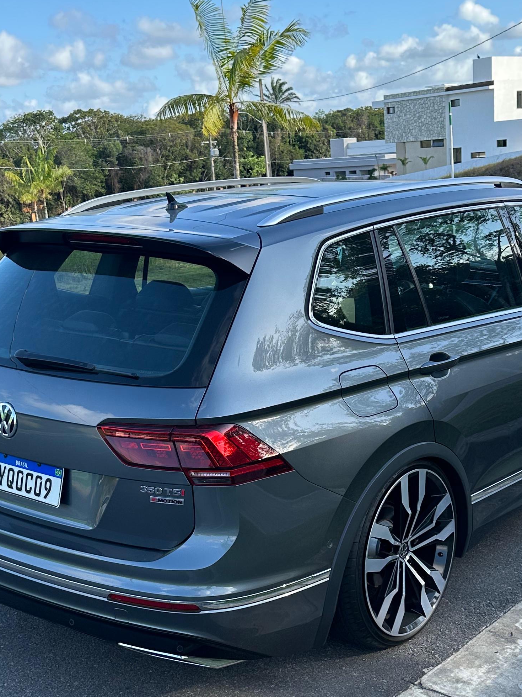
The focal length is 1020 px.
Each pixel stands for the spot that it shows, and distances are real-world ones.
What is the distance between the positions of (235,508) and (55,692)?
1.23 meters

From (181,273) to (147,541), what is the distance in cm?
91

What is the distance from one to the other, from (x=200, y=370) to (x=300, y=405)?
374 mm

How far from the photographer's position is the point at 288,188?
15.1 ft

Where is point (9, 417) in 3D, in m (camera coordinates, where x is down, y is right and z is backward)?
(0.25, -0.88, -3.64)

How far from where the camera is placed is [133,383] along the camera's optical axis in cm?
338

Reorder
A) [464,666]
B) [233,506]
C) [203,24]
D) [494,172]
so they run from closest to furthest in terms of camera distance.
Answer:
[233,506] < [464,666] < [203,24] < [494,172]

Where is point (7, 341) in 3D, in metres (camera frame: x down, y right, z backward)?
(-0.02, -0.93, -3.88)

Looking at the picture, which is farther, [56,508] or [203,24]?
[203,24]

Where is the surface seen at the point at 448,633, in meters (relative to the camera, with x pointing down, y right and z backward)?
(1.20, 0.79, -4.20)

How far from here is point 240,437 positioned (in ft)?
10.6

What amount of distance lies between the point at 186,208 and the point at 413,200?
38.8 inches

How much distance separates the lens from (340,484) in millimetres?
3558

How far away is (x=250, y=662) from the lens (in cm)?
398

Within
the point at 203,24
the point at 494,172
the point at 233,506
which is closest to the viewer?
the point at 233,506

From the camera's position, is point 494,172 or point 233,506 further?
point 494,172

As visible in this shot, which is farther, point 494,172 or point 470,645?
point 494,172

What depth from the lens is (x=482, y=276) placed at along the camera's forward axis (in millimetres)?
4585

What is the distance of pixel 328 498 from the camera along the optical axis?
351 cm

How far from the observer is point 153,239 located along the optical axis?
11.8 ft

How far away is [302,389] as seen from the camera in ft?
11.4

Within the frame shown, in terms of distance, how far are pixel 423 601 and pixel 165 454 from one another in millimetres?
1478

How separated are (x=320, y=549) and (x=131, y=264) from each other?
47.3 inches
